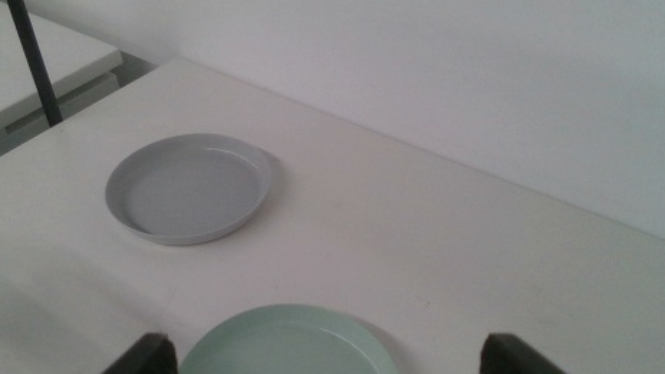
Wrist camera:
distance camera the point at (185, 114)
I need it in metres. 0.851
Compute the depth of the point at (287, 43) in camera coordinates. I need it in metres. 0.822
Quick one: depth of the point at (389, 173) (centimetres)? 74.9
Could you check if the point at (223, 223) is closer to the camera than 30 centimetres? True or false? False.
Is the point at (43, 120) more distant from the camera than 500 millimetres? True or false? True.
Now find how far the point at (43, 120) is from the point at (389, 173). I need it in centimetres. 53.4
